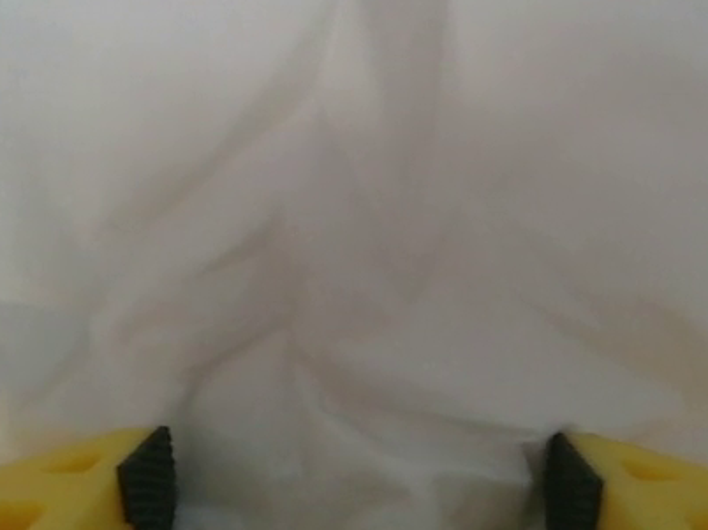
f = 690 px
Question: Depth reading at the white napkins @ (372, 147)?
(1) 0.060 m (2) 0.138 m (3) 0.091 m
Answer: 3

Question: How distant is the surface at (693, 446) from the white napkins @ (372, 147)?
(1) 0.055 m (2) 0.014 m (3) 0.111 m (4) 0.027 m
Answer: 1

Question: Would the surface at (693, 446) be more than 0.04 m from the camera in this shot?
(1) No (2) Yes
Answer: 2

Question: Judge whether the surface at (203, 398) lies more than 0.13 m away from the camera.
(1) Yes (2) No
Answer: 2

